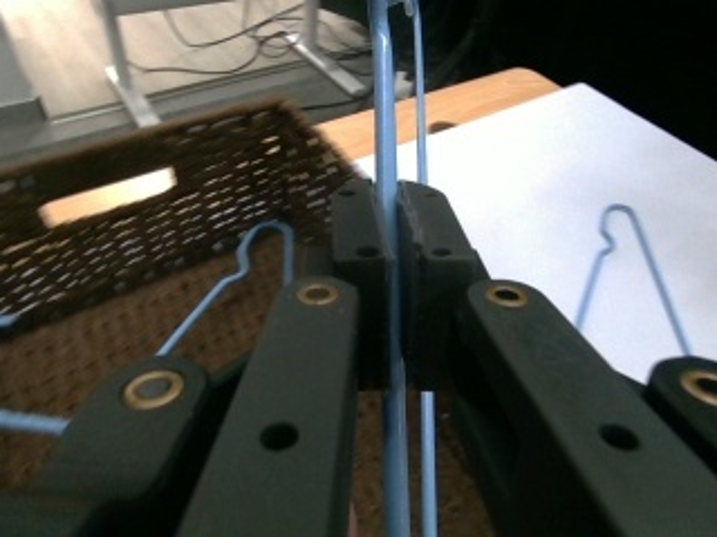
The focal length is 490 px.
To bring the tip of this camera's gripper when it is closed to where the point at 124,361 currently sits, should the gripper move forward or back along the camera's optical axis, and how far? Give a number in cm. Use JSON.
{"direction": "forward", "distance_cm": 21.7}

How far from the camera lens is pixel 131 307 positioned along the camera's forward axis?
0.35 metres

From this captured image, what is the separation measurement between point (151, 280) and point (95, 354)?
0.223 ft

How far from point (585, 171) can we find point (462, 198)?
16.9cm

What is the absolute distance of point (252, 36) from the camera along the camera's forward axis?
2.10 metres

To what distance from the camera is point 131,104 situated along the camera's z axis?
5.170ft

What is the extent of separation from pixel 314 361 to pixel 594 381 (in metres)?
0.04

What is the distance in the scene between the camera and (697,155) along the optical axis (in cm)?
60.3

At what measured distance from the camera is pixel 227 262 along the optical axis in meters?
0.39

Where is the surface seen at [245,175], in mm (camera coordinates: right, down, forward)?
(-88, -72, 377)

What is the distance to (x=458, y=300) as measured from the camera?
87mm

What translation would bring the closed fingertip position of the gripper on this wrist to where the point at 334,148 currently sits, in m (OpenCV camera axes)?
(-0.019, -0.072, 0.204)

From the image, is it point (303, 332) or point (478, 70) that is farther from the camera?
point (478, 70)

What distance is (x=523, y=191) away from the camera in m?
0.51

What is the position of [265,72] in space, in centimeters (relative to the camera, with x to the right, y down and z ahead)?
(-37.0, -77.9, 192.6)

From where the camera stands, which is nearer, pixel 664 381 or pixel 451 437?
pixel 664 381

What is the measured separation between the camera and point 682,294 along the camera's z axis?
17.26 inches

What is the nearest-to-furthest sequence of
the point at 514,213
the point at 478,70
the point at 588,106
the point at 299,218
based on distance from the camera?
the point at 299,218
the point at 514,213
the point at 588,106
the point at 478,70

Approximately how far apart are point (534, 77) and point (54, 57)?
1790 millimetres

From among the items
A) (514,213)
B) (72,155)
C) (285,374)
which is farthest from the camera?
(514,213)

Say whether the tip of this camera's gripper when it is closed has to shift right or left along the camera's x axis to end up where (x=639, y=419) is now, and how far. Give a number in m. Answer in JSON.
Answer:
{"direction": "right", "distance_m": 0.028}

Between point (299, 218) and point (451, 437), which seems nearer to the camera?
point (451, 437)

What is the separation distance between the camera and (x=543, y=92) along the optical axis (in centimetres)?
71.3

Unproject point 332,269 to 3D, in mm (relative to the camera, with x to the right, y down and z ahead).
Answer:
(-5, 0, 90)

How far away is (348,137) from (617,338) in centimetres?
35.6

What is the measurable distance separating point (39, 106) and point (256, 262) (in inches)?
59.18

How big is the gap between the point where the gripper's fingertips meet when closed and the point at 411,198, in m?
0.01
